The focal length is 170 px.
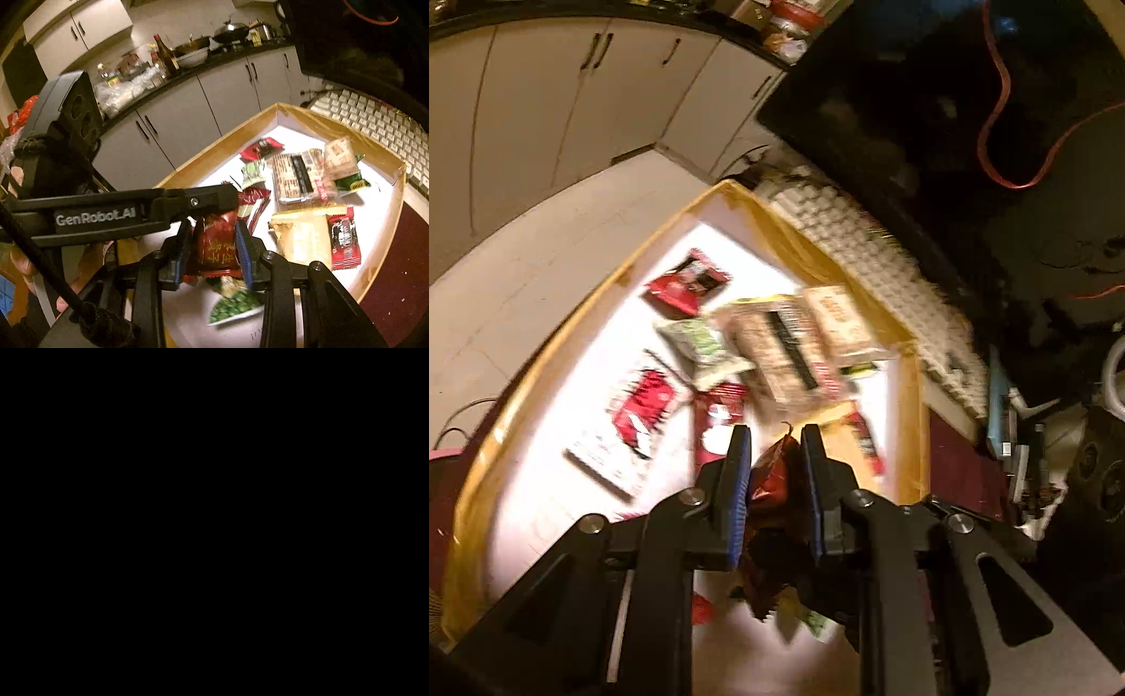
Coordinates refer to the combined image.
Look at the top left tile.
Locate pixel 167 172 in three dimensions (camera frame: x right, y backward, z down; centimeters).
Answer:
(-28.8, -101.8, -5.2)

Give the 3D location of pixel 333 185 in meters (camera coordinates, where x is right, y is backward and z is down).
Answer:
(0.123, -0.137, 0.004)

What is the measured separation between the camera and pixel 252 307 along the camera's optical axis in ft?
0.294

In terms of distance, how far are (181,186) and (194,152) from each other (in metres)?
0.852

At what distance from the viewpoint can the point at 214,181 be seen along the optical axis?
22.5cm

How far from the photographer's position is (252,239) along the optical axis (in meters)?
0.095

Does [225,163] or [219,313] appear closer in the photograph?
[219,313]

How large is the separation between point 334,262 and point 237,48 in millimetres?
1277

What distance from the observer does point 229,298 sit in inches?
3.77

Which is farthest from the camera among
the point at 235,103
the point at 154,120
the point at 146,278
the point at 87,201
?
the point at 235,103

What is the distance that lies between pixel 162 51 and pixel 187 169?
79.1 cm

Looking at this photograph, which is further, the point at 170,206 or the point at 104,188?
the point at 104,188

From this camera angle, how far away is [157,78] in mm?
720

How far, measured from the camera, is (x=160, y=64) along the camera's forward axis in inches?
27.45

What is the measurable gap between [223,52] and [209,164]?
1073mm

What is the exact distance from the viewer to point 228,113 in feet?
3.284

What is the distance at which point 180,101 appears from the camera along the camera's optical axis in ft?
2.649
